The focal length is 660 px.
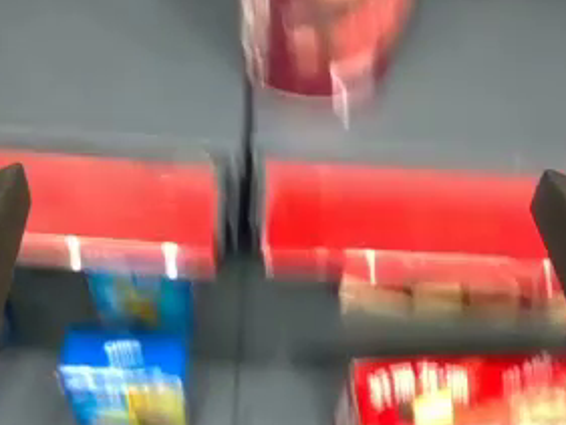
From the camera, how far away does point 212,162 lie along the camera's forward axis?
0.297 metres

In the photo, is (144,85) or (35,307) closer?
(144,85)

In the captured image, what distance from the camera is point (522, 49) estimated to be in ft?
1.208

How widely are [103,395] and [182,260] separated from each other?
0.223 metres

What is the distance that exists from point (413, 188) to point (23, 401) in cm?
40.6

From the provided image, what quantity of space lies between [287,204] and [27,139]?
0.120m

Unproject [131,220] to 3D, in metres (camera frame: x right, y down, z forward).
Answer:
(-0.069, 0.004, 0.298)

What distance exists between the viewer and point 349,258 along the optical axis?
327mm

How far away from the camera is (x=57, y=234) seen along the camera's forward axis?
0.297 metres

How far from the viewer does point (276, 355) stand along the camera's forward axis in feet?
2.019

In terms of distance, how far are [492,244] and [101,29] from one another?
0.225 m

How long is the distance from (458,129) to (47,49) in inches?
8.10

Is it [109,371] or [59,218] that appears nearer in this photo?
[59,218]

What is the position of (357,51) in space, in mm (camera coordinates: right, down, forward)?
(32, -71, 295)

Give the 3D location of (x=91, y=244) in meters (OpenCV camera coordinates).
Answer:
(-0.088, 0.015, 0.302)

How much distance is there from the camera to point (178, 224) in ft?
0.988

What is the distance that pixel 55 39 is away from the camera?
33.0 centimetres

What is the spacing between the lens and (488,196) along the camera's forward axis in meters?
0.319

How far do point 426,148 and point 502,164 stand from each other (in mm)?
36

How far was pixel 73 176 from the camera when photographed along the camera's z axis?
28.6 centimetres

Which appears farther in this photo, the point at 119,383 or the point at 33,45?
the point at 119,383
